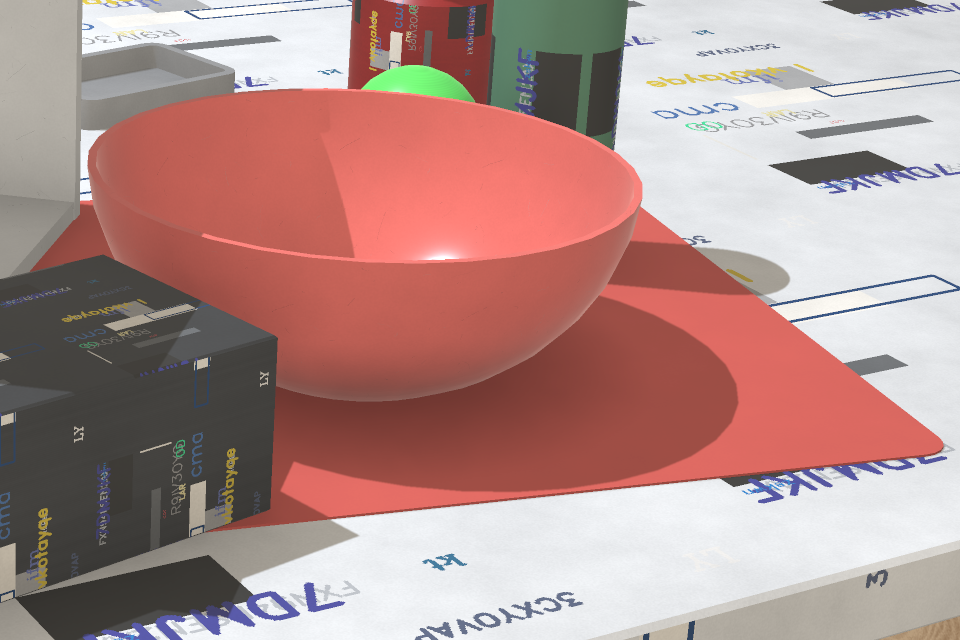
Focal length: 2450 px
What's the straight distance from point (889,426) over to the bowl at (369,207)? Round it. Use a full sentence. -> Going straight from point (889,426) to the bowl at (369,207) covers 22 cm.
What's the distance from my viewpoint to point (73,536)? Round it. Use a full sentence. -> Point (73,536) sits 72 cm from the camera.
Compared with point (162,360), is the bowl at (369,207) farther from the camera? -> yes
Point (889,426) — depth? Round it. Use a full sentence. -> Point (889,426) appears at a camera distance of 87 cm.
Is point (740,159) less than 87 cm from the camera? -> no
what is distance of point (99,71) to the camera
Round it. Use a full sentence. -> From the viewpoint of this photo, point (99,71) is 120 cm away.
